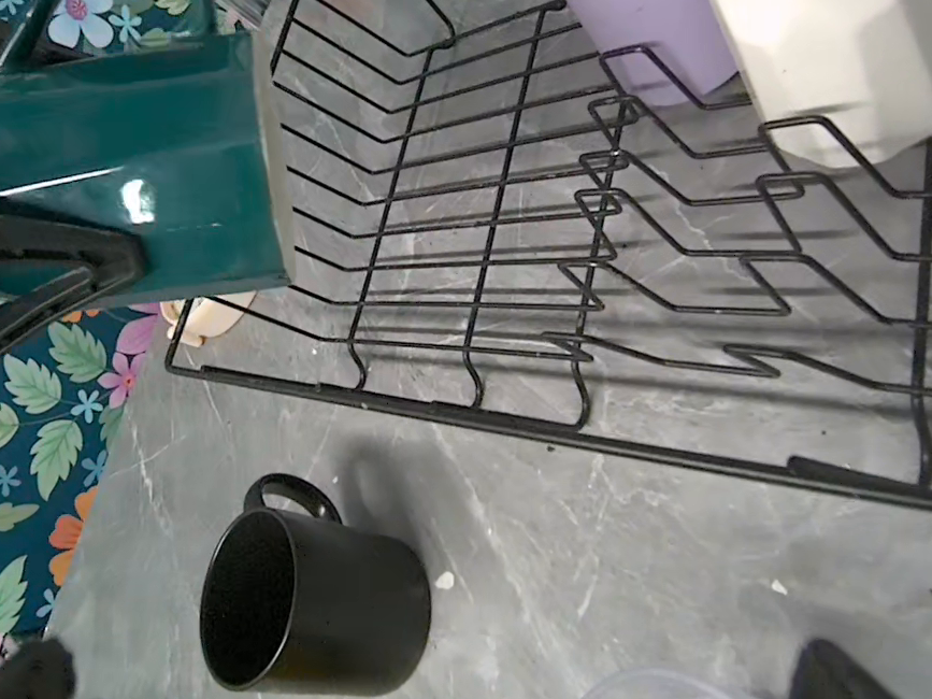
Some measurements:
**Question:** With x growing to the right, is centre_x minus the black mug's x less than zero? Return JSON.
**Answer:** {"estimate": "no"}

**Question:** Compared with the spot now at the image centre, does the black mug slip out of the picture later or earlier when the camera turns right? Return JSON.
**Answer:** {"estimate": "earlier"}

